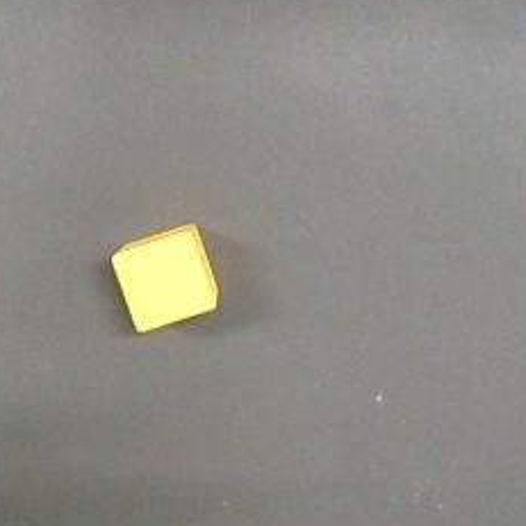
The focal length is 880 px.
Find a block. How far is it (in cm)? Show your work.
Position in the image: (169, 278)
Opposite edges: (121, 294), (212, 264)
Span in pixels = √((212 - 121)² + (294 - 264)²) = 96 px
Physical span ≈ 5.7 cm
Distance = focal length × physical span / span in pixels = 880 × 5.7 / 96 = 52.2 cm
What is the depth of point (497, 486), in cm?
59.1
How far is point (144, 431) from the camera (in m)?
0.59
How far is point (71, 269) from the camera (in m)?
0.57
